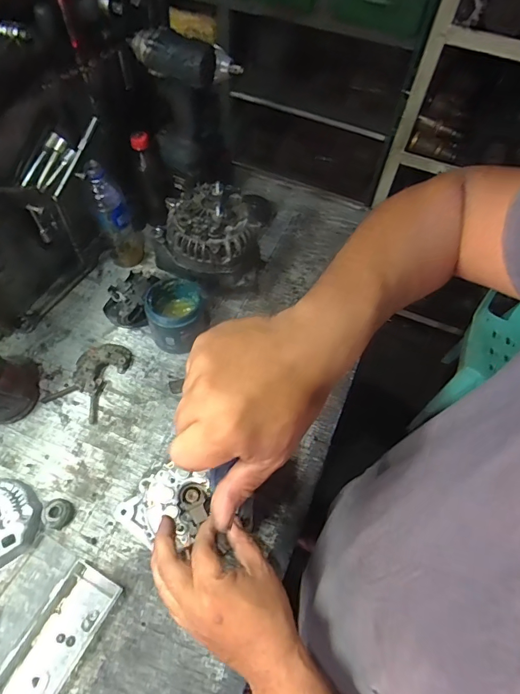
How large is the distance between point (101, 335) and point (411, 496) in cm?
59.9

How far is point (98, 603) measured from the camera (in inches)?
20.97

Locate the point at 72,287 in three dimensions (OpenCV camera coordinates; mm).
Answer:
(-359, -115, 800)

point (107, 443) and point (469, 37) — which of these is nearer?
point (107, 443)

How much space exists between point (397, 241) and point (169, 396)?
1.528ft

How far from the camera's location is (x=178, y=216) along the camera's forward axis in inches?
27.10

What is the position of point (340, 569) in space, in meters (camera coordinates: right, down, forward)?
(0.078, 0.214, 0.401)

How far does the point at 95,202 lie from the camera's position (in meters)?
0.693

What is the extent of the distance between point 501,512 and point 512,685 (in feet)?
0.283

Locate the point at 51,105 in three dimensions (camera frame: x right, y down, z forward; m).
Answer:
(-0.307, -0.356, 0.615)

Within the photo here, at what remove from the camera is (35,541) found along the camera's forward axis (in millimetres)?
563

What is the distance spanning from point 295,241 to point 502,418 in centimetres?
68.3

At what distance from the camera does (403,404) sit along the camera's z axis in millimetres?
1888

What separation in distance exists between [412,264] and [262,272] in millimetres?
545

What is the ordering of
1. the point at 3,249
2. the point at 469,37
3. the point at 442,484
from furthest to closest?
the point at 469,37 > the point at 3,249 > the point at 442,484

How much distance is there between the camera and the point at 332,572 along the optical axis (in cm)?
41.7

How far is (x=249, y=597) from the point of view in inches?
14.79

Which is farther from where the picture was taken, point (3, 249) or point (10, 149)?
point (3, 249)

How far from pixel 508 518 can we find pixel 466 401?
0.377 feet

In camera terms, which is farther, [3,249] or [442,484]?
[3,249]

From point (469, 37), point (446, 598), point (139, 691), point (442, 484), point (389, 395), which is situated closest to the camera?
point (446, 598)

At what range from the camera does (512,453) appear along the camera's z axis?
265 millimetres

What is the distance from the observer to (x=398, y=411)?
189.0cm
